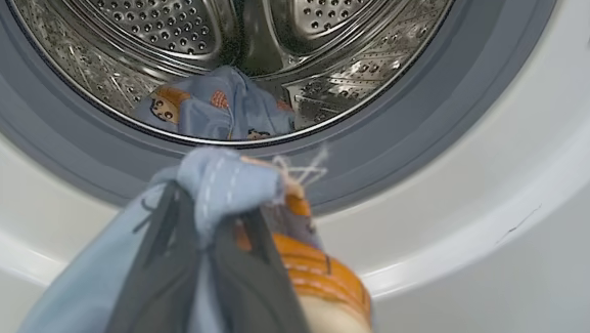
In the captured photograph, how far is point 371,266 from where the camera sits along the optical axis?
0.36 metres

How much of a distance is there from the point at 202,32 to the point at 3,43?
350 mm

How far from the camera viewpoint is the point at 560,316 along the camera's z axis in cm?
39.9

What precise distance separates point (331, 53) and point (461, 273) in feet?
1.11

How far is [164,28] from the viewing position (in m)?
0.58

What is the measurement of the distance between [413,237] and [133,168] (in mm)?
186

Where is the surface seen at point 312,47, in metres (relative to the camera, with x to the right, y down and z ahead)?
(0.022, -0.144, 0.614)

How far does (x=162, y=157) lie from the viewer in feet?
1.09

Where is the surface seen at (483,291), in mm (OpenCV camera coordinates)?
(123, 82, 368)

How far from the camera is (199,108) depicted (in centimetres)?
43.7

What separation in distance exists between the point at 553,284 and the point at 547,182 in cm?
8.8

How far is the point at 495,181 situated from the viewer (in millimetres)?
327

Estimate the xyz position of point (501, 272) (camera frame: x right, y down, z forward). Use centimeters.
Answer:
(13.1, 6.7, 35.6)

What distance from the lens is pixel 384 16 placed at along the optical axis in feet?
1.94

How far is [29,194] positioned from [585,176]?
0.33 metres

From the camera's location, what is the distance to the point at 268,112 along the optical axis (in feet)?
1.56

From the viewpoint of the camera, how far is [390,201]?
33.0 cm
